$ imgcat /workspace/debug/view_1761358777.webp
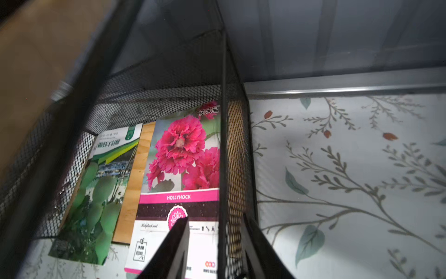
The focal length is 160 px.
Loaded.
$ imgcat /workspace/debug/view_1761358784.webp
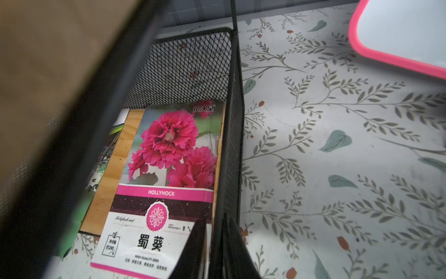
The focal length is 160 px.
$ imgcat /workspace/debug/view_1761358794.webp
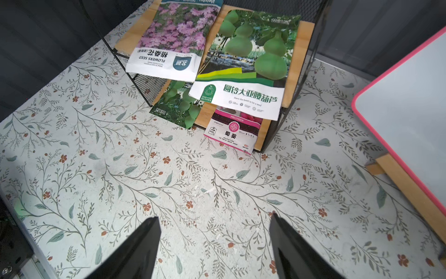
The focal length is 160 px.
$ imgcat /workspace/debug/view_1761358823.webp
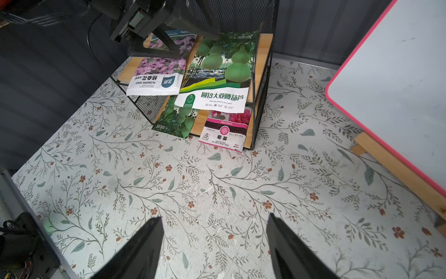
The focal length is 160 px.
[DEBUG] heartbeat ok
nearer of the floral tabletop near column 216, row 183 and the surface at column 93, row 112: The floral tabletop near column 216, row 183.
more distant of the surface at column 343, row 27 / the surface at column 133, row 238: The surface at column 343, row 27.
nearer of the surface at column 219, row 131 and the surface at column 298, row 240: The surface at column 298, row 240.
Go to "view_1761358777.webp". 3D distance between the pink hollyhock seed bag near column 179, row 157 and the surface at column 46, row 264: 9.9 inches.
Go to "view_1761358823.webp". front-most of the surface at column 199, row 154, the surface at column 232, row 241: The surface at column 232, row 241.
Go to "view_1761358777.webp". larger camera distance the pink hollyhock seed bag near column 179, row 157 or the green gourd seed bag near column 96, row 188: The green gourd seed bag.
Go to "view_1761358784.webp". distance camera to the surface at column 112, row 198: 7.1 inches.
